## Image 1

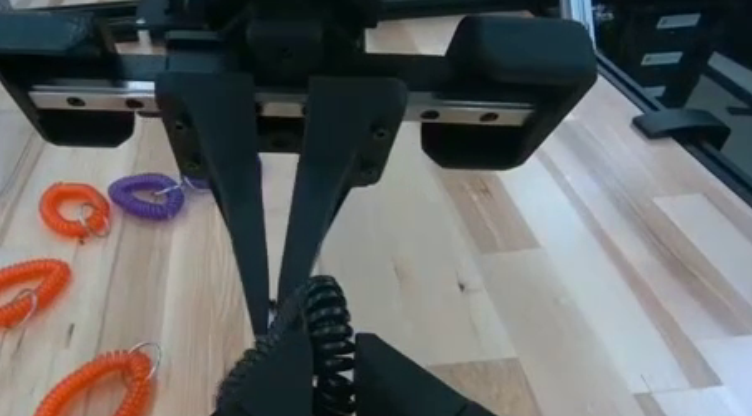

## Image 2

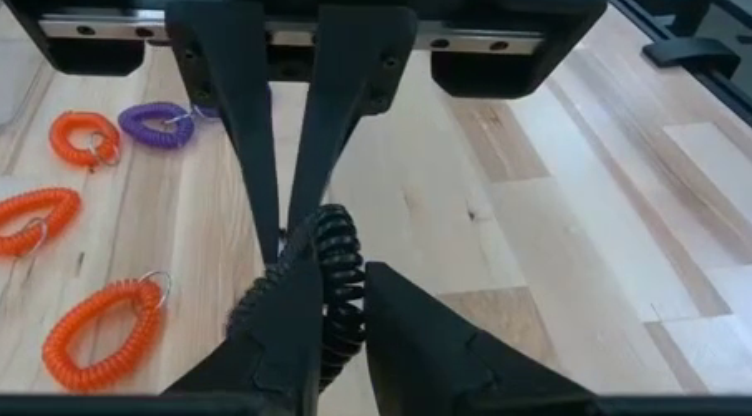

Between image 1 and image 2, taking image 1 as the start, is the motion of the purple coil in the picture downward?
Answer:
no
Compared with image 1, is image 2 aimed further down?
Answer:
yes
